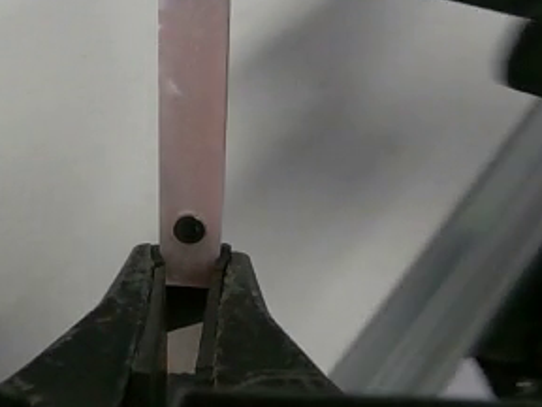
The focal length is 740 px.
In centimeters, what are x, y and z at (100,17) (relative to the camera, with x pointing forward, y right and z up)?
(27.8, -6.5, 7.1)

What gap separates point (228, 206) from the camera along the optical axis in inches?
12.42

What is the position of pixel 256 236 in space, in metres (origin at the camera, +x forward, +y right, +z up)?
(0.326, -0.007, -0.014)

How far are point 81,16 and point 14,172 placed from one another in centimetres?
6.5

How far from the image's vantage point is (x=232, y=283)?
11.9 cm

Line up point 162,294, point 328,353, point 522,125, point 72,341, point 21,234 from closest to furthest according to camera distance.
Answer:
point 72,341, point 162,294, point 21,234, point 328,353, point 522,125

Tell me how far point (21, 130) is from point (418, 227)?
217 mm

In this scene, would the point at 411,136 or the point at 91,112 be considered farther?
the point at 411,136

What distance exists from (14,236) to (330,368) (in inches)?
6.57

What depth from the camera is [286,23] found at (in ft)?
1.099

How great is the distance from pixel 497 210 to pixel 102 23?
0.846ft

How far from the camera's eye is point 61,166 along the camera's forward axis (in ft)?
0.879

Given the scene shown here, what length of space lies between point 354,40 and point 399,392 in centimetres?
17.9

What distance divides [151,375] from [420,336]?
0.322 m

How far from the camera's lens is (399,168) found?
0.383 metres

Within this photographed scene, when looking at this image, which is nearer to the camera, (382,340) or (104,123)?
(104,123)

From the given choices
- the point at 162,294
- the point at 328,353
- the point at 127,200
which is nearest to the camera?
the point at 162,294

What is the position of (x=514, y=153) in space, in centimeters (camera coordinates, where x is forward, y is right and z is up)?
(44.1, 14.2, 2.9)

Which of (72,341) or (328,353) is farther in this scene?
(328,353)

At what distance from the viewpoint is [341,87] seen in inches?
14.06

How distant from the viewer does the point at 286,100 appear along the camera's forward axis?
0.335 meters

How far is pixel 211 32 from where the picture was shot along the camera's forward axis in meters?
0.118

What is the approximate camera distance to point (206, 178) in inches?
5.04
